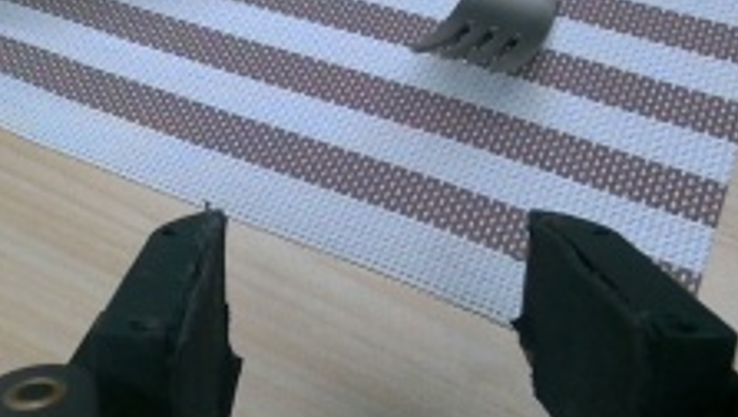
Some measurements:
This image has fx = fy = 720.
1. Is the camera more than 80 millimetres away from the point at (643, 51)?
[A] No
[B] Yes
B
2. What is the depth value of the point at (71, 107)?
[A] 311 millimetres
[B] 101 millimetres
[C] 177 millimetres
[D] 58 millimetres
C
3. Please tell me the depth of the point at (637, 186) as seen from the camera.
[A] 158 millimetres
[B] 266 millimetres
A
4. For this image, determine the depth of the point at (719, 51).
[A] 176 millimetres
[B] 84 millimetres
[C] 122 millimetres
A
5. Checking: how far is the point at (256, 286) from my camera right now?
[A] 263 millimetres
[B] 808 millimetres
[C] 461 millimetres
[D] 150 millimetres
D
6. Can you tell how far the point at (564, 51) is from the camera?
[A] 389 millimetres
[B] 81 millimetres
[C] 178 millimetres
C
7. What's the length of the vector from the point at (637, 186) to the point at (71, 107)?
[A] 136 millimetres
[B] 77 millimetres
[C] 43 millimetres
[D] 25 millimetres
A
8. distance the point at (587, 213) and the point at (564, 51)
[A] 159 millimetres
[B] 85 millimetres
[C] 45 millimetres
C
